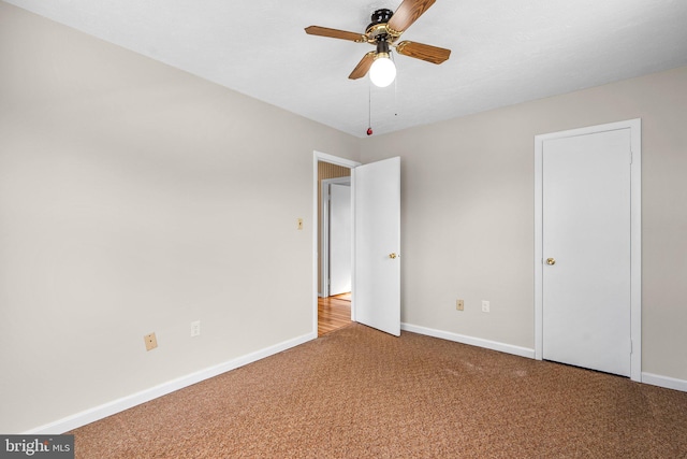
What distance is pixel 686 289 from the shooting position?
95.3 inches

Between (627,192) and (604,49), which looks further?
(627,192)

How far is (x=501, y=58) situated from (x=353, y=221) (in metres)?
2.49

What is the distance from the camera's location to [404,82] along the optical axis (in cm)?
267

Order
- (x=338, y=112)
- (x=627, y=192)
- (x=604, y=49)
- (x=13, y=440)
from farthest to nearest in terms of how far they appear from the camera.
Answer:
(x=338, y=112), (x=627, y=192), (x=604, y=49), (x=13, y=440)

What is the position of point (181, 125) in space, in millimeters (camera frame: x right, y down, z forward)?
(-1268, -817, 2516)

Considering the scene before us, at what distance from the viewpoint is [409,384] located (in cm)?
254

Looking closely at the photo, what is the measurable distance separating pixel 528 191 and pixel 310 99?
7.45ft

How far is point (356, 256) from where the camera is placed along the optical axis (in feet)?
14.0

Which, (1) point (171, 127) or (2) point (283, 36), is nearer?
(2) point (283, 36)

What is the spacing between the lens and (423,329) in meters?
3.79

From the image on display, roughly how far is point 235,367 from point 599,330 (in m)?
3.17

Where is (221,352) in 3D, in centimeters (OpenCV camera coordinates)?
(-105, 105, 276)

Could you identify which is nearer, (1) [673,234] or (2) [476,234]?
(1) [673,234]

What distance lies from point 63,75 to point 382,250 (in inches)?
123

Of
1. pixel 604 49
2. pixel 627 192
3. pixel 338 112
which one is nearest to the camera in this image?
pixel 604 49

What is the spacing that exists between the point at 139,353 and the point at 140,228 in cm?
88

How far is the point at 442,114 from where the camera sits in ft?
11.3

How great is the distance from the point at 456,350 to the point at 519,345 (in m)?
0.59

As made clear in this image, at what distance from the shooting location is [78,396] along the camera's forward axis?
2.00m

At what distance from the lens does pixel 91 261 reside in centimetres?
206

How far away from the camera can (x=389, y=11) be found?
5.85 feet

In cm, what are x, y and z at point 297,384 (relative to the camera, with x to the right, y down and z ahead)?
(-36, 123, 255)
